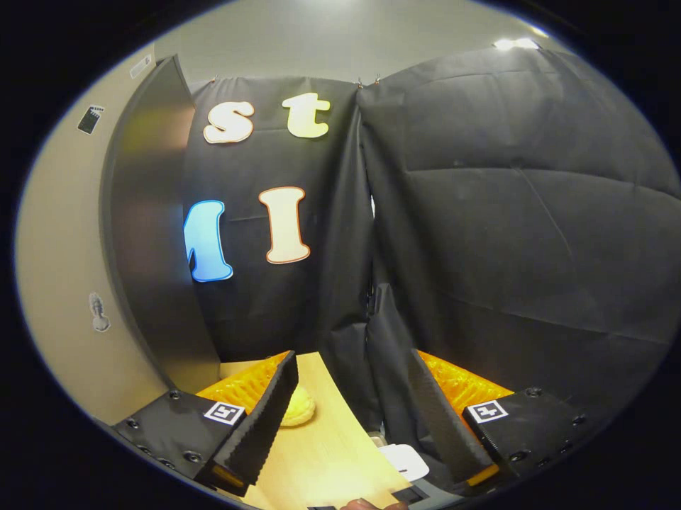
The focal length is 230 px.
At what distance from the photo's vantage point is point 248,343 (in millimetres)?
785

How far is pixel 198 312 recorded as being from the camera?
0.511m

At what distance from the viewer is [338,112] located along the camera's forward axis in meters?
0.839

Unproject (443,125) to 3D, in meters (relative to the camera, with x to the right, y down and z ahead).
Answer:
(0.285, -0.423, 0.502)

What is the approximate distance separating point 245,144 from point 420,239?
732 mm

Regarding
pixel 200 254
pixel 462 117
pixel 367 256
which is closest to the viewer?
pixel 462 117

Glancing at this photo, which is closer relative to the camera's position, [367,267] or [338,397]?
[338,397]

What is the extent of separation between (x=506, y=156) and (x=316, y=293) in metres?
0.838

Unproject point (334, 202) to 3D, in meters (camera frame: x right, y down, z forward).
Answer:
(-0.025, -0.236, 0.873)

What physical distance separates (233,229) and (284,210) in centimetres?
20.2

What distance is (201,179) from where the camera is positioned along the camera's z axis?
657mm

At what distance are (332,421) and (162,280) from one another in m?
0.571

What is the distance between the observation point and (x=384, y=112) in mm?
708

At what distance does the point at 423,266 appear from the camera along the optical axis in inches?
26.08

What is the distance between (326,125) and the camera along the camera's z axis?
0.829 m

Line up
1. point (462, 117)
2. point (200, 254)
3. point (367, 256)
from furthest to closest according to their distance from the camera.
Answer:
point (367, 256) > point (200, 254) > point (462, 117)

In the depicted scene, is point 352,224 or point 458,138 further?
point 352,224

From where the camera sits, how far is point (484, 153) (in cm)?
41.4

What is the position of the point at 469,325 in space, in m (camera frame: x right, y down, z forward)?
(0.340, 0.211, 0.503)

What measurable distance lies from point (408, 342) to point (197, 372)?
28.18 inches

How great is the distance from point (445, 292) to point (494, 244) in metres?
0.217

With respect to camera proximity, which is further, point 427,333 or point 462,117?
point 427,333

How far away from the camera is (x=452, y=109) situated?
45.8 cm
